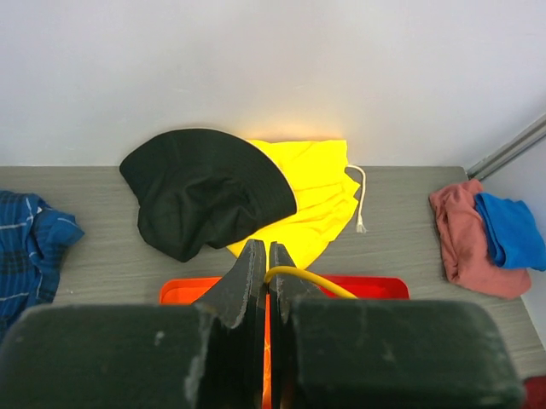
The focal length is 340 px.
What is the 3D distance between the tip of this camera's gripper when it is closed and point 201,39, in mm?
349

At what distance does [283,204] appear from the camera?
1.755 ft

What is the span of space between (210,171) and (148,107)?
0.423ft

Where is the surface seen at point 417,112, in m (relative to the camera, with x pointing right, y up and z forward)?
(0.254, 0.165, 0.587)

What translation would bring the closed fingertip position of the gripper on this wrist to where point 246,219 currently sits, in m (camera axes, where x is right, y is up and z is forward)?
(-0.039, -0.002, 0.377)

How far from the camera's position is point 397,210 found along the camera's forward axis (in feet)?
2.282

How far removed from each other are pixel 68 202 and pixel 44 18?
298 mm

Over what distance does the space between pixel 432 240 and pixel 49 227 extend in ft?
2.214

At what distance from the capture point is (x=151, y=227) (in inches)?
20.29

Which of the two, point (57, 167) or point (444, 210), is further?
point (444, 210)

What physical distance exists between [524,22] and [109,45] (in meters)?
0.537

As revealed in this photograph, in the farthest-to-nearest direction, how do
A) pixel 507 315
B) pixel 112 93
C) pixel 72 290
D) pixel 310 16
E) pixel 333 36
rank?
1. pixel 507 315
2. pixel 72 290
3. pixel 112 93
4. pixel 333 36
5. pixel 310 16

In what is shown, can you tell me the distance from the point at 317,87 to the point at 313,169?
135 mm

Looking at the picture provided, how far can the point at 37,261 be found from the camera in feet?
1.477

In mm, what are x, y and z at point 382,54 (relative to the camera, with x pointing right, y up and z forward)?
(151, 211, 461)

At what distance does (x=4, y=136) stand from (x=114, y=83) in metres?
0.214

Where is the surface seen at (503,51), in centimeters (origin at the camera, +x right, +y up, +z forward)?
(33.7, 22.7, 48.5)

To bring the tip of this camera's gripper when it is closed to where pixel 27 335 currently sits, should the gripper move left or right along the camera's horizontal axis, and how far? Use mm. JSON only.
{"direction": "left", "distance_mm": 20}

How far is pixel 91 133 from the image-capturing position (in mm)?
524

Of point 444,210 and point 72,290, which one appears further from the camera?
point 444,210

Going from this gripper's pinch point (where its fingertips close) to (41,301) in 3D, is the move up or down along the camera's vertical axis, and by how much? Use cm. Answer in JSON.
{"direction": "down", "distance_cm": 11.8}

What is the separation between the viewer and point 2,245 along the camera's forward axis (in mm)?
479

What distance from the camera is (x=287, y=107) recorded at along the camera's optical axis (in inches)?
21.03

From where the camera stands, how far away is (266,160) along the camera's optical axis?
53.2 centimetres

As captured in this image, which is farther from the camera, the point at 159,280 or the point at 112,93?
the point at 159,280

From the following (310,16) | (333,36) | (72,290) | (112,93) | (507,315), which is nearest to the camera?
(310,16)

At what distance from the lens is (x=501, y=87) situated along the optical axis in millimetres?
556
